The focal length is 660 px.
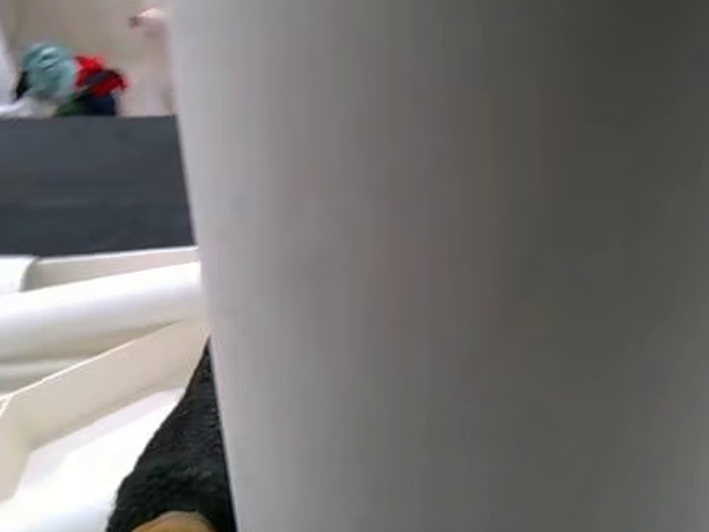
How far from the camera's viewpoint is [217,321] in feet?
0.200

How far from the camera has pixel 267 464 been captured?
0.062m

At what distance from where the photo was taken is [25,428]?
0.272 metres

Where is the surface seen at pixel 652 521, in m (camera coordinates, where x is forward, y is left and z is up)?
(0.059, -0.027, -0.023)

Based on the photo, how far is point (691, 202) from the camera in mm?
44

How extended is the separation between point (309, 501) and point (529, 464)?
0.021 meters

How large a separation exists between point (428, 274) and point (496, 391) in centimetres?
1.1

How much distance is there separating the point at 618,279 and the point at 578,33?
17 mm

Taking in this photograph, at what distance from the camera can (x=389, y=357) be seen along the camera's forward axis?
0.052 metres

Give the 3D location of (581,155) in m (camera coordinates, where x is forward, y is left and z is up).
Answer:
(0.043, -0.015, 0.007)

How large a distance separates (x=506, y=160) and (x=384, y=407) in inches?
0.89

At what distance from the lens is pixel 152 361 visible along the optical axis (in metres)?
0.298

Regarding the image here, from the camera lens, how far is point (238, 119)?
0.161ft

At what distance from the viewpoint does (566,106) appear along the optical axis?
1.65 inches

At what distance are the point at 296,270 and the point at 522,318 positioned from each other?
18 mm

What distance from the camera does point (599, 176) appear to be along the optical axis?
0.044 metres

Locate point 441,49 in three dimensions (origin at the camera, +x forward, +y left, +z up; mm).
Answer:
(42, -6, 14)
